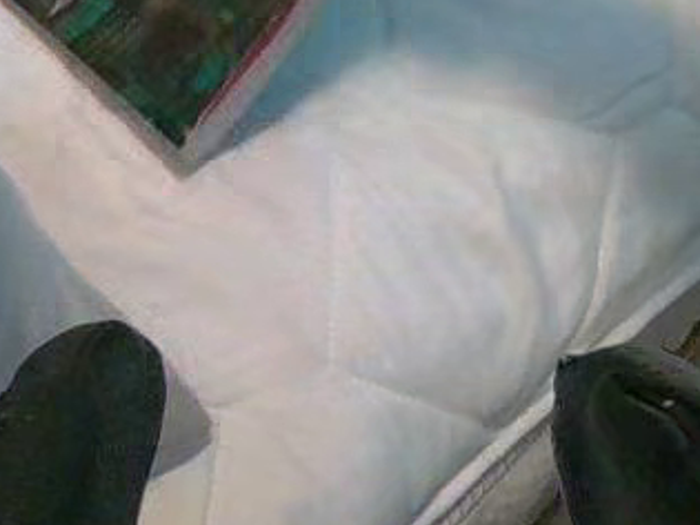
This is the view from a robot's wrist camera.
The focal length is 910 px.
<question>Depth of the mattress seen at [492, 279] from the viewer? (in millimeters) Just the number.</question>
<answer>306</answer>
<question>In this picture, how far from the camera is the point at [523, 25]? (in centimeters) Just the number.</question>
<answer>35.0</answer>
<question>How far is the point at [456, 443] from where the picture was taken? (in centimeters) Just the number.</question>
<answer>29.2</answer>
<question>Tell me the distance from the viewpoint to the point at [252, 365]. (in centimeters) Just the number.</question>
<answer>26.5</answer>
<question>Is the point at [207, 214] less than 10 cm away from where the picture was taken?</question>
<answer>no</answer>
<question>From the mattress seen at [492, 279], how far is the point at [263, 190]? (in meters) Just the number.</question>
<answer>0.081</answer>
